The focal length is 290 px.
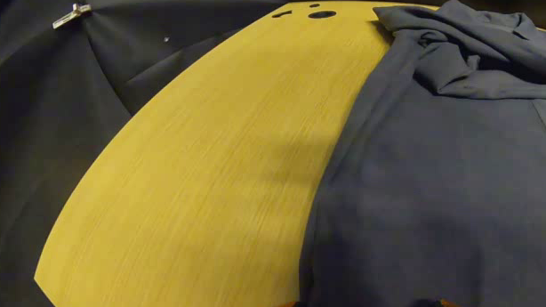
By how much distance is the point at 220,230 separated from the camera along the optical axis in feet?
0.619

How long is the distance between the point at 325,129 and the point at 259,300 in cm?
16.0

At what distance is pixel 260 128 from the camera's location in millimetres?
260

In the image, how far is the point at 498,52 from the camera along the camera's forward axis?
0.217m

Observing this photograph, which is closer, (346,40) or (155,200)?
(155,200)

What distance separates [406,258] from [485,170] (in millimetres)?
97

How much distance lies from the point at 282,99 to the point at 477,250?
9.17 inches

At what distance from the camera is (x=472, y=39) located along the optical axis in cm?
23.3

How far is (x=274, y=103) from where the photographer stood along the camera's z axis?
0.285 meters

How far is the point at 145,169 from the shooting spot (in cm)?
26.4

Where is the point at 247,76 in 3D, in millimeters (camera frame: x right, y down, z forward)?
(-37, -109, 348)

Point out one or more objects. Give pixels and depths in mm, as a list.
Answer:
- dark grey garment (469, 198): 147 mm
- yellow wooden table (202, 171): 239 mm

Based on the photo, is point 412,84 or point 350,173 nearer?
point 350,173

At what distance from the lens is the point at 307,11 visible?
1.757 ft

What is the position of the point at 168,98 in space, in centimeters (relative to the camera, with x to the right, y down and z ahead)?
(-14.8, -8.6, 36.8)

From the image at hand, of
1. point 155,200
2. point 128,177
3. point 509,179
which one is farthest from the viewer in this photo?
point 128,177

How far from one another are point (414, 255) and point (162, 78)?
724 millimetres

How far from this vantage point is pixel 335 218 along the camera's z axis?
0.165 metres
